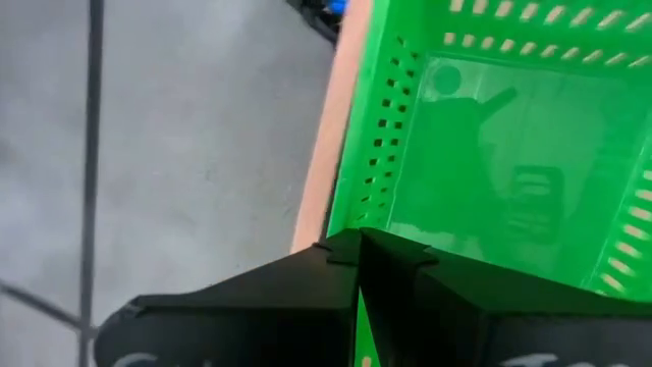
Question: So how far away from us is pixel column 29, row 177 in this picture (centimetres)?
Answer: 140.3

Question: Estimate the distance from the camera to pixel column 396, row 55. Answer in centimetres.
Answer: 12.6

Question: Please tell me whether pixel column 622, row 213 or pixel column 367, row 164 is farther from the camera.
Answer: pixel column 622, row 213

Question: How far is pixel column 267, row 201 from me, looking through this camera (centimetres)?
Answer: 108.4

Question: how far is pixel column 396, row 55 from pixel column 29, row 177 in real life
Answer in centimetres.
Answer: 183.3

Question: how far is pixel column 622, row 129 from pixel column 367, row 164 in real life
Answer in centimetres.
Answer: 12.4

Question: How far back from the lens is pixel column 528, row 82 (centimetres)?
Answer: 15.6

